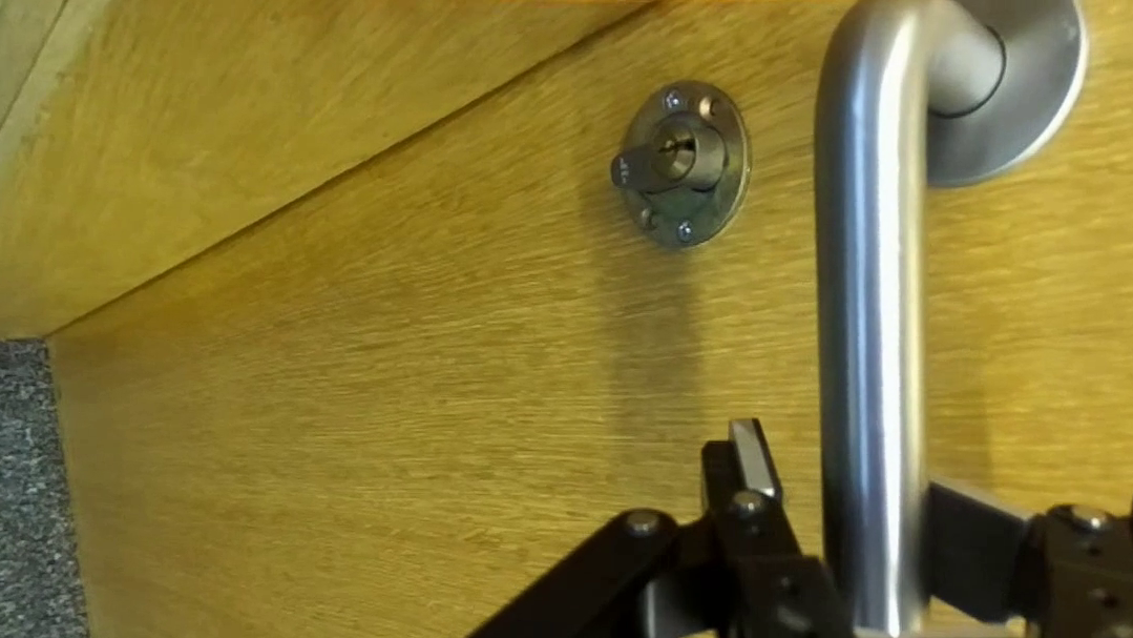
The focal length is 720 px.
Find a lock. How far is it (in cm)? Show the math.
Location: (684, 159)
Endpoints: (648, 235), (723, 92)
Apparent size = √((723 − 648)² + (235 − 92)²) = 161 px
Real size ≈ 4.8 cm
Depth = focal length × real size ÷ apparent size = 720 × 4.8 ÷ 161 = 21.5 cm
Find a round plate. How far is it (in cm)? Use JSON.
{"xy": [983, 140], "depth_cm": 16.1}
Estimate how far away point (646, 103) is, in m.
0.224
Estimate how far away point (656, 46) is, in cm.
22.2
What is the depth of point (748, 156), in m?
0.203
